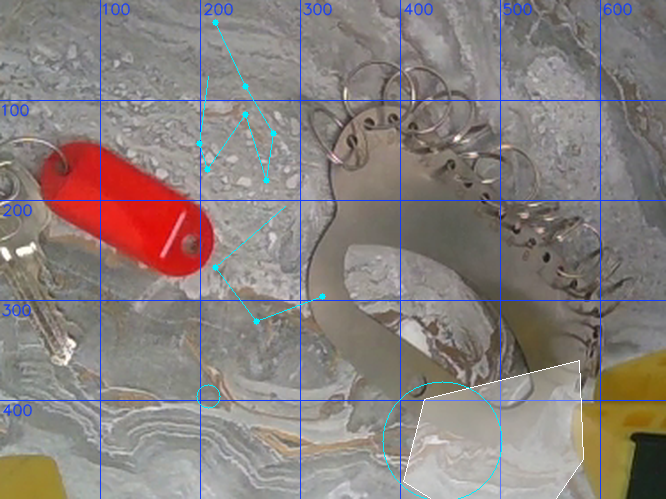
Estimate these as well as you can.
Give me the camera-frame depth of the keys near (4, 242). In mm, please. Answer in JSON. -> {"result_mm": 180}
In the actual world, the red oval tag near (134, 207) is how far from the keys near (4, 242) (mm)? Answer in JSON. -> {"result_mm": 32}
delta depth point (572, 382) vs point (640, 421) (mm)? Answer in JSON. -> {"result_mm": 71}
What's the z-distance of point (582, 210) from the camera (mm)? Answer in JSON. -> {"result_mm": 283}
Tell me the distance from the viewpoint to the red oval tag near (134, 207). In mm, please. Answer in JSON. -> {"result_mm": 190}
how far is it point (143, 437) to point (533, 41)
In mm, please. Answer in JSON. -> {"result_mm": 197}
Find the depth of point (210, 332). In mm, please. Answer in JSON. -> {"result_mm": 208}
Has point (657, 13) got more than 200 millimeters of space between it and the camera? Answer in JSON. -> {"result": true}
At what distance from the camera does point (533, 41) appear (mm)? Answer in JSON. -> {"result_mm": 264}
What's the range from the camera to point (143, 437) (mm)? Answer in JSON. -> {"result_mm": 200}
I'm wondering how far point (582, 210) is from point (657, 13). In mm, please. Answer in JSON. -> {"result_mm": 102}
